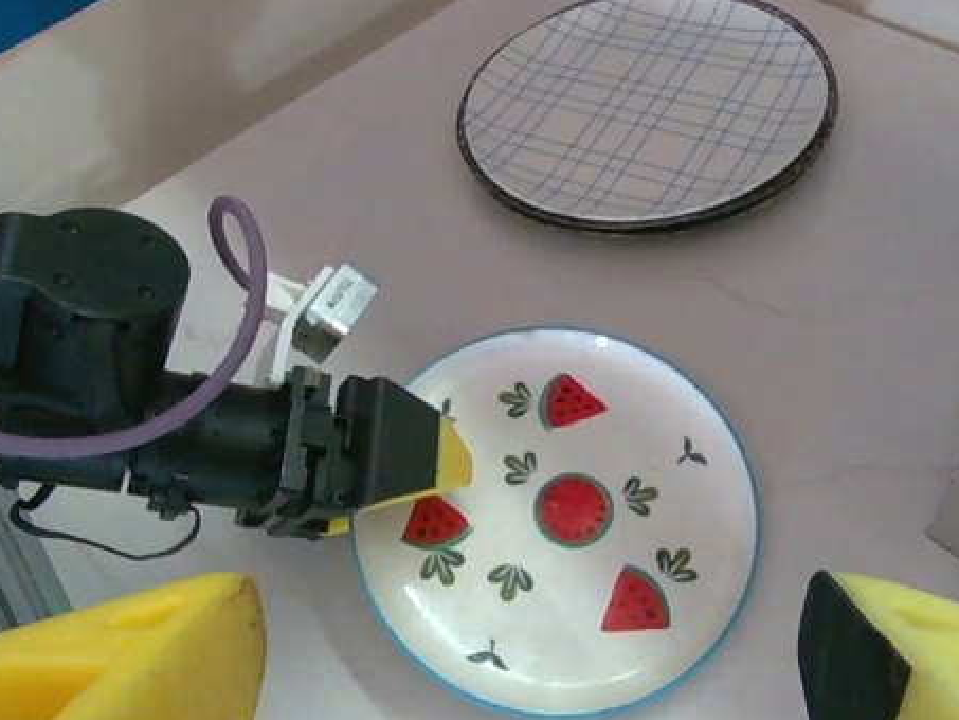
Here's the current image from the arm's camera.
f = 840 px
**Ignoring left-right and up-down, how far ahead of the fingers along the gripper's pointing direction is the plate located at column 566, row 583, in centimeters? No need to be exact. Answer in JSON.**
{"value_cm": 25}

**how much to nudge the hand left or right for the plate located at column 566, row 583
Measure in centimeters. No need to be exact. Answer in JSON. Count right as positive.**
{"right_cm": 2}

